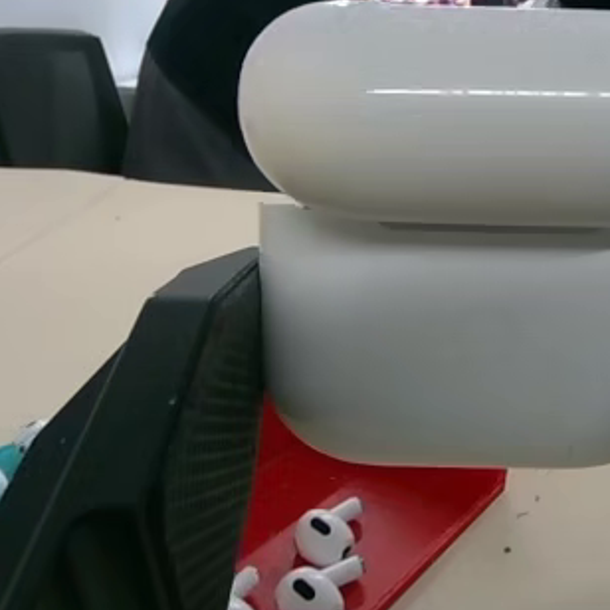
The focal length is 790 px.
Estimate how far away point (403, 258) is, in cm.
8.4
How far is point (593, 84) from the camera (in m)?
0.08
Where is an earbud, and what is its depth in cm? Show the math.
Pixel: (309, 599)
Opposite edges: (286, 576), (344, 603)
Size in pixels = √((344 − 286)² + (603 − 576)²) = 64 px
True size ≈ 1.7 cm
Depth = focal length × true size / size in pixels = 790 × 1.7 / 64 = 21.0 cm
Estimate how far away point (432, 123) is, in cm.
7.8
